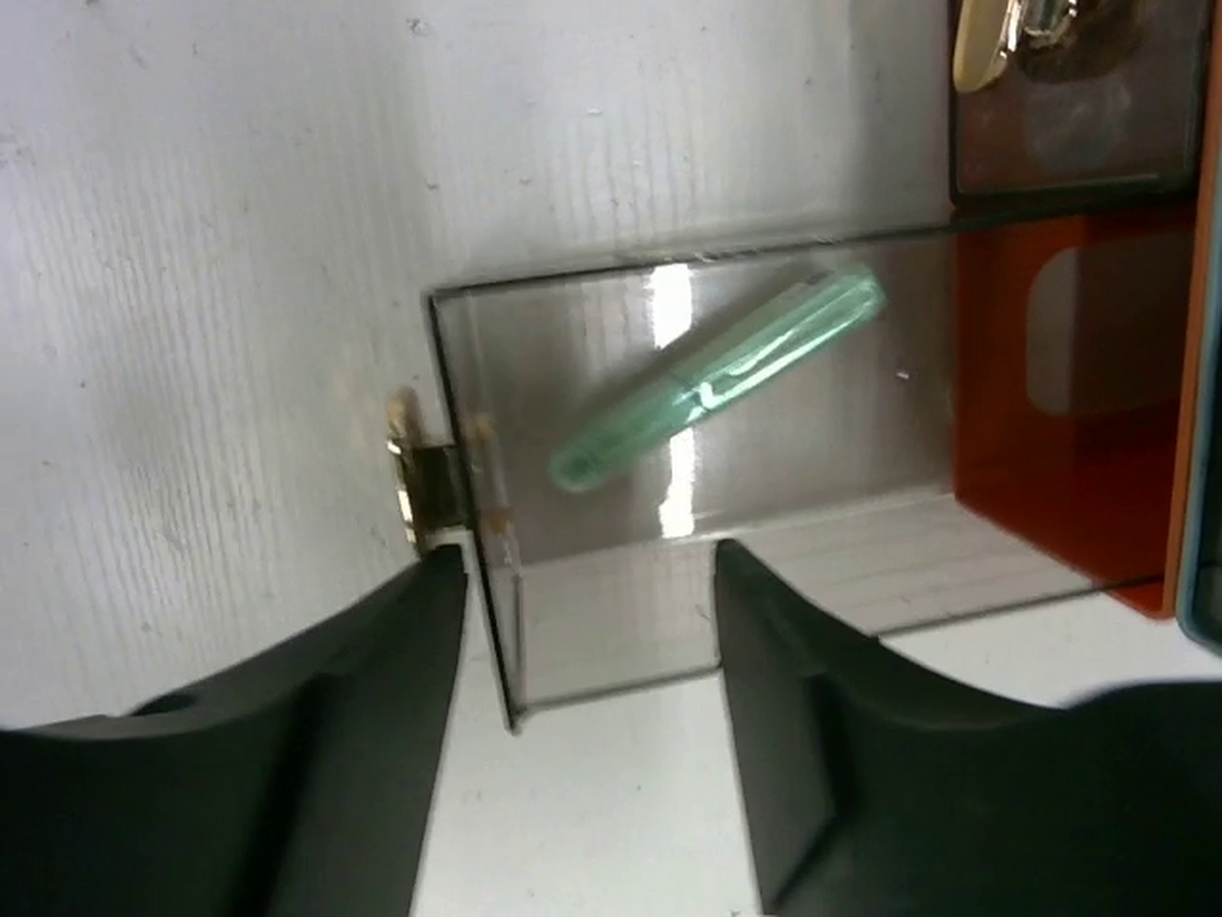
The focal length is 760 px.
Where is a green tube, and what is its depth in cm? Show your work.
Position in the image: (816, 310)
Edge pixels: (552, 475), (873, 276)
Apparent span = √((873 - 552)² + (475 - 276)²) = 378 px
Actual span ≈ 9.7 cm
Distance from the camera = focal length · actual span / apparent span = 760 · 9.7 / 378 = 19.5 cm
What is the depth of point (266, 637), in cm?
19.6
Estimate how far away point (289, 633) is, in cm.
19.6
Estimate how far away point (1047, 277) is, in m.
0.201
